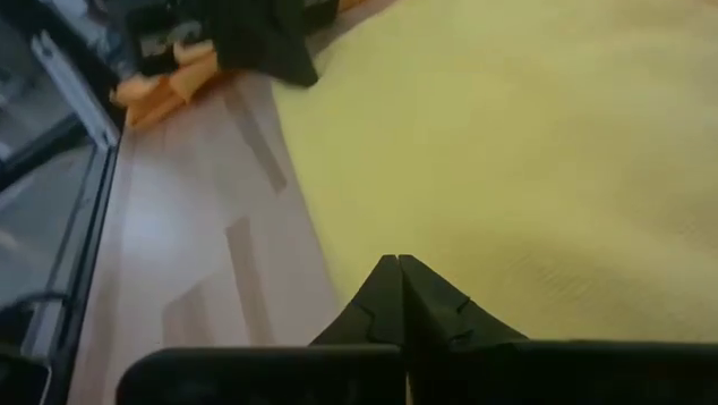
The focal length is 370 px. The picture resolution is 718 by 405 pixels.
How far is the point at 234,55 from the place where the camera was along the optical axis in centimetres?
27.3

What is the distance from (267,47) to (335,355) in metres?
0.264

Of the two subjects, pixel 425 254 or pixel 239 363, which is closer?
pixel 239 363

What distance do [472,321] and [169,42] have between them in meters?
0.294

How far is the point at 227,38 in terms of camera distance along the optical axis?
26.9 centimetres

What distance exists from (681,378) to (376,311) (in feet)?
0.146

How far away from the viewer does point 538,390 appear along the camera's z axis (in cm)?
3.7

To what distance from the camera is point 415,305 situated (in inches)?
3.13

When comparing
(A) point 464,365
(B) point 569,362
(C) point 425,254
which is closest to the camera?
(B) point 569,362

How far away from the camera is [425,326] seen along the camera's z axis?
2.87 inches

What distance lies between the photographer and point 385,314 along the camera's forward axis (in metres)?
0.068

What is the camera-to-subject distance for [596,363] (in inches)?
1.36

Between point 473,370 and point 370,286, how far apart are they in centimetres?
3.4

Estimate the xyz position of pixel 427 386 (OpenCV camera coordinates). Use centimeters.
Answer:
(1.4, 3.7, 7.3)

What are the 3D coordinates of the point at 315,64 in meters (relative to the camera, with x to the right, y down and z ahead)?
(-0.029, -0.093, 0.247)

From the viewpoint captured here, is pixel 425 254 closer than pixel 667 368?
No

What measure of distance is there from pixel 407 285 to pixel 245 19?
0.245m

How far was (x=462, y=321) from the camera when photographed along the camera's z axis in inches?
2.58

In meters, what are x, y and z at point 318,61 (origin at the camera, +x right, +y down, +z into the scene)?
(-0.027, -0.095, 0.250)

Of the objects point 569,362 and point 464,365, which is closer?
point 569,362

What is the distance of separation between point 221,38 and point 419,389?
0.904ft

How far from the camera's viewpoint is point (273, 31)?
0.841 feet

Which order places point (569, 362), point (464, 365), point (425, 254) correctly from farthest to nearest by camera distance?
point (425, 254) → point (464, 365) → point (569, 362)
